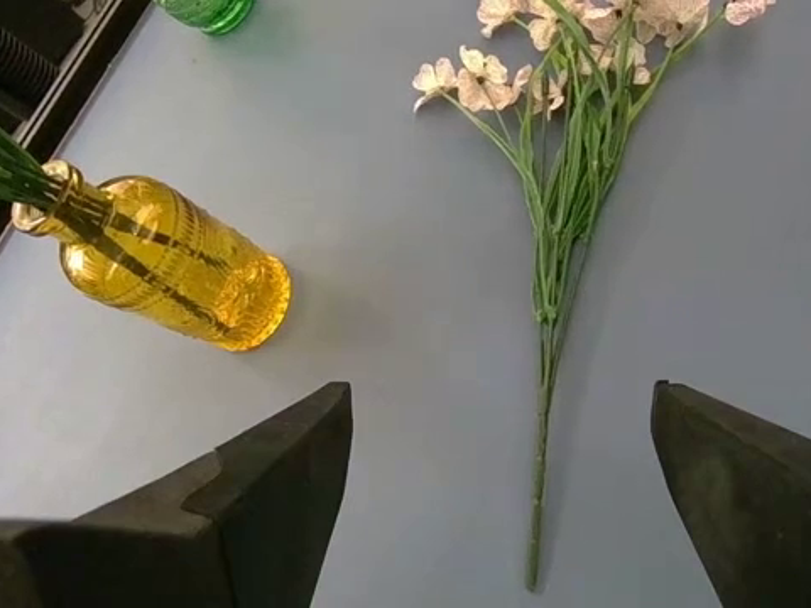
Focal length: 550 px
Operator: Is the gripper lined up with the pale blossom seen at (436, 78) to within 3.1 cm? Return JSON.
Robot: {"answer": false}
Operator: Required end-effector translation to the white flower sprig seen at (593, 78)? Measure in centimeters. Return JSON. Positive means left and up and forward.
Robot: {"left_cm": -5.8, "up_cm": 7.1, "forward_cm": 19.7}
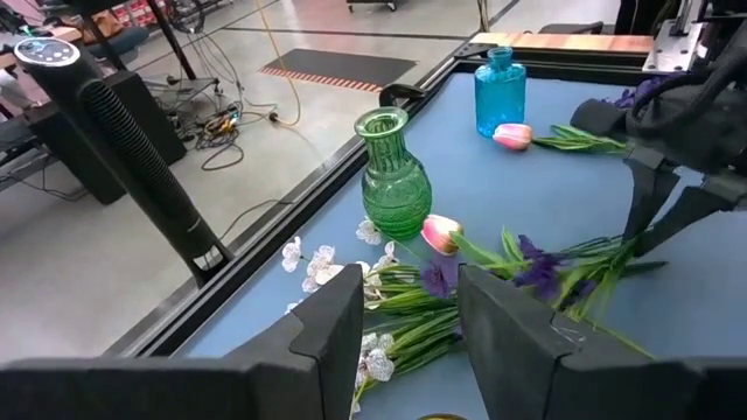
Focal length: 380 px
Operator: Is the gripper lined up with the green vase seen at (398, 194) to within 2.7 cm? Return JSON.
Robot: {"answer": false}
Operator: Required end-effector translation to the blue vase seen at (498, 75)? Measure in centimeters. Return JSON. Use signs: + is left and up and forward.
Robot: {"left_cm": -14.1, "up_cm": 5.7, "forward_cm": 40.5}
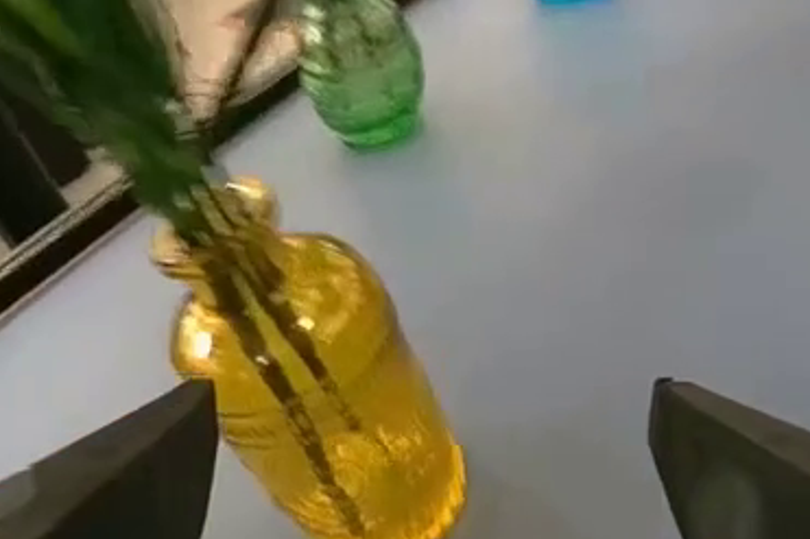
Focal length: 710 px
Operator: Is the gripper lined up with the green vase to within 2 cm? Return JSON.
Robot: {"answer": false}
